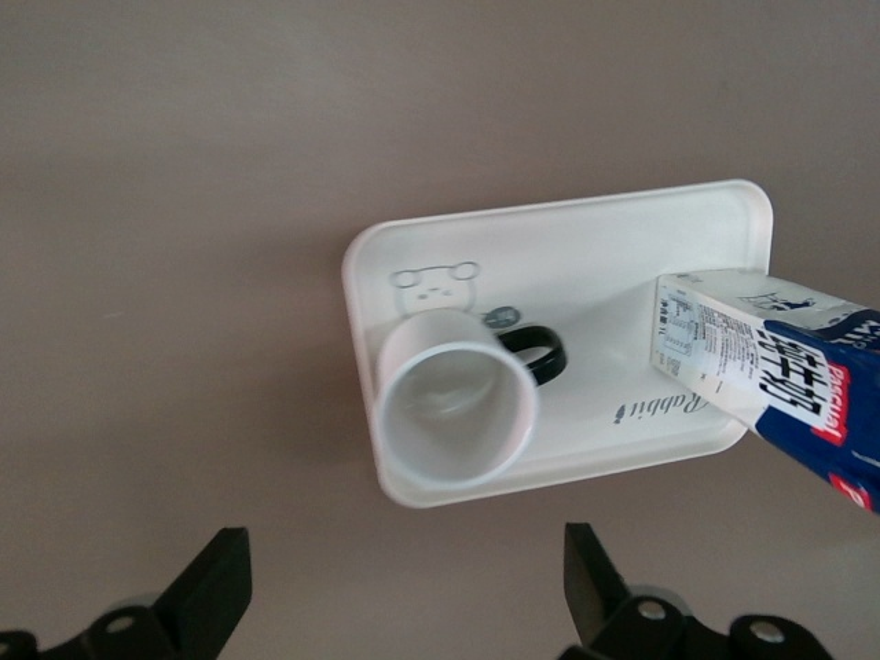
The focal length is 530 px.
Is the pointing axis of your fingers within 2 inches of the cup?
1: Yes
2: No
1
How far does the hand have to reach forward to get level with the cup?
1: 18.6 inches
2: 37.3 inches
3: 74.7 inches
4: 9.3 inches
4
